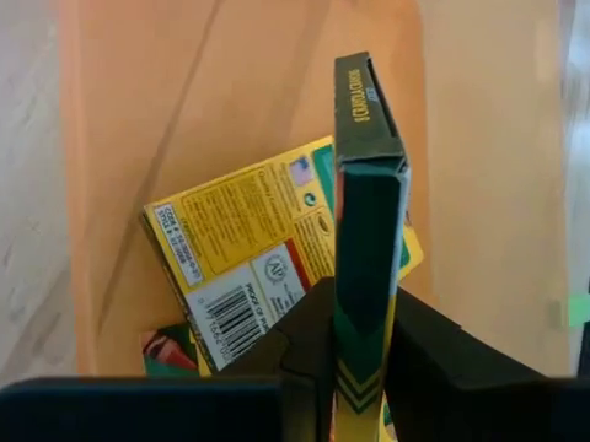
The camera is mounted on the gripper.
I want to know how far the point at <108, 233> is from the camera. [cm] 13.3 centimetres
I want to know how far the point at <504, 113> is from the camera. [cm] 25.9 centimetres
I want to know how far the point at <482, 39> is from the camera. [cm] 24.5 centimetres
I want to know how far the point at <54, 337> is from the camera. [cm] 12.5 centimetres
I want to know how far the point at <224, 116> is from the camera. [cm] 15.4 centimetres
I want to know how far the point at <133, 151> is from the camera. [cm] 13.8 centimetres
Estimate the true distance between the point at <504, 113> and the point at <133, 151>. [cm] 23.5 centimetres
